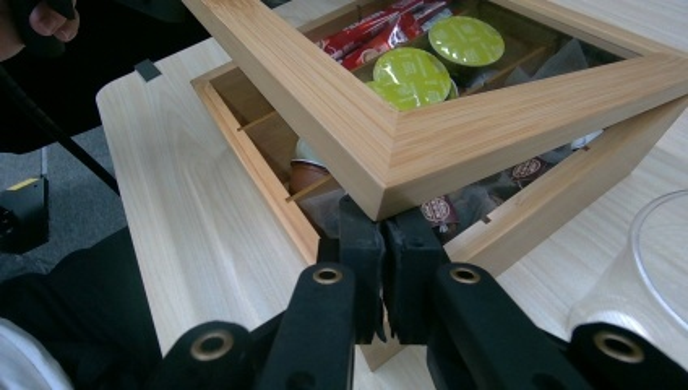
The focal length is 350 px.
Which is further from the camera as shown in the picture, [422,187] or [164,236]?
[164,236]

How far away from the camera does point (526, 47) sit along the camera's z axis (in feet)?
0.823

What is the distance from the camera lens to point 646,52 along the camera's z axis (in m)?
0.197

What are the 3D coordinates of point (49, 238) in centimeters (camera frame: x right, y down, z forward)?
(-98.6, 14.6, 117.4)

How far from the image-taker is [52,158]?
1427 mm

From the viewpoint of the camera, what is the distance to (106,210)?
1219mm

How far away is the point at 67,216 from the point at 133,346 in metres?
1.227

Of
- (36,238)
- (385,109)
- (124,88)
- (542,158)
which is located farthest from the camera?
(36,238)

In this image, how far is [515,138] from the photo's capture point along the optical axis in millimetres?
97

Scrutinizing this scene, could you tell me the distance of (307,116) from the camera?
9.4 cm

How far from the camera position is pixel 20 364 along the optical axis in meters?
0.242

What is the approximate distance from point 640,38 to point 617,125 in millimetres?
67

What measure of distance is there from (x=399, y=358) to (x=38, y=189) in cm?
158.1

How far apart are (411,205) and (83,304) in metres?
0.352

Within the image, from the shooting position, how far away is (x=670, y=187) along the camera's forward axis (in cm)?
24.1

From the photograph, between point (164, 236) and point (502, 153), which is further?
point (164, 236)

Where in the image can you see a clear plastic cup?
(657, 268)

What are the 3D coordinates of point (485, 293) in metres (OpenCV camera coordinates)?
(0.026, 0.018, 0.064)
